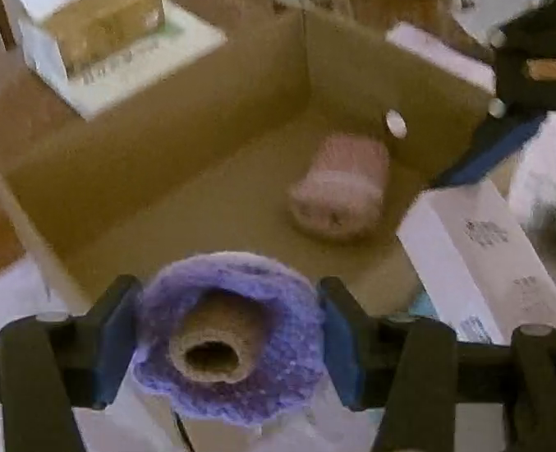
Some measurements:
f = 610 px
1. For this image, determine the depth of the spot at pixel (531,395). I need it in cm. Number only.
8.1
2. Where along the depth axis is the spot at pixel (540,416), counting from the camera? I need it in cm. Number only.
7.3
3. Is the spot at pixel (531,333) further away from the camera than the spot at pixel (344,51)?
Nope
4. The spot at pixel (461,375) and the spot at pixel (314,77): which one is nearer to the camera?
spot at pixel (461,375)
5. distance from camera to the spot at pixel (343,247)? I need it in cm. Number only.
45.3
